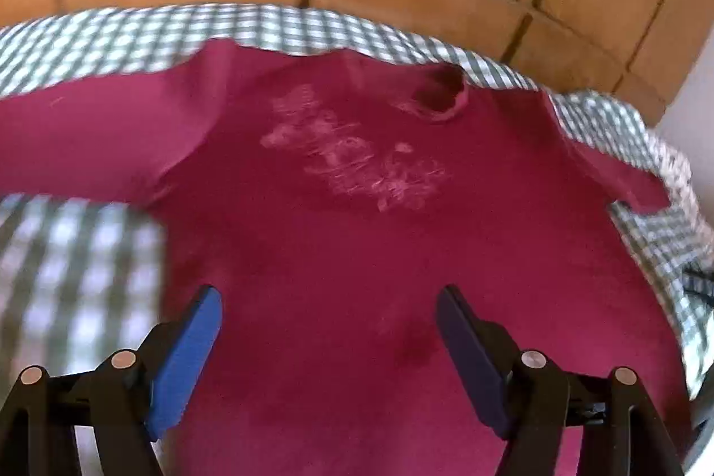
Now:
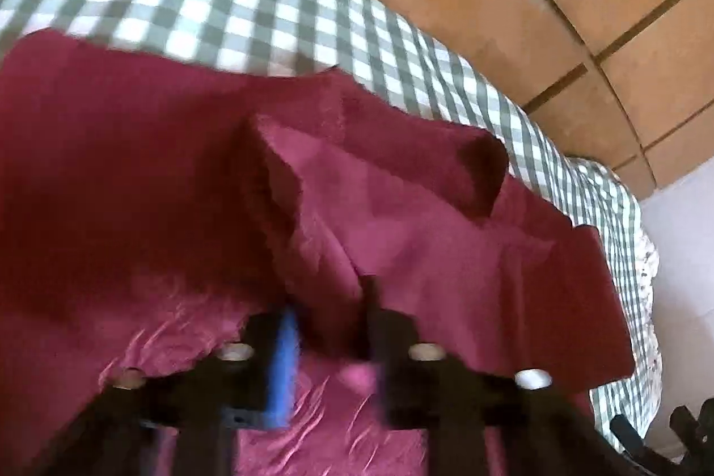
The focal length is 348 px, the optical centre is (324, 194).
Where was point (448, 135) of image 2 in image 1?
[420, 69]
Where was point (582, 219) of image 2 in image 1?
[571, 122]
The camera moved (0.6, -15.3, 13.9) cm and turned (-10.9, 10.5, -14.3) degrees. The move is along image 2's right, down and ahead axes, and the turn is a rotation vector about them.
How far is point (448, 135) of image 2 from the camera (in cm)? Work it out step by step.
In image 1: (420, 69)
Lens distortion: too large to triangulate
Depth ≈ 23.8 cm
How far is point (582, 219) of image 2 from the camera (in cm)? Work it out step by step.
In image 1: (571, 122)
Lens distortion: too large to triangulate
Depth ≈ 37.3 cm
